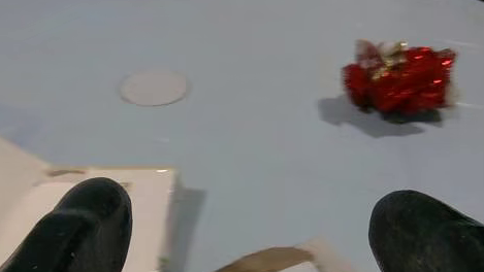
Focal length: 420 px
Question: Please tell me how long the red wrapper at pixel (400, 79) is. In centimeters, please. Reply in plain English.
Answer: The span of the red wrapper at pixel (400, 79) along its longest direction is 6.4 centimeters.

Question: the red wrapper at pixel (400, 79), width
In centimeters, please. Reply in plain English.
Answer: The breadth of the red wrapper at pixel (400, 79) is about 4.4 centimeters.

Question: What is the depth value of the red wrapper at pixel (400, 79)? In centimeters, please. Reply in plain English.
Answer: In camera coordinates, the red wrapper at pixel (400, 79) has a depth of 25.2 centimeters.

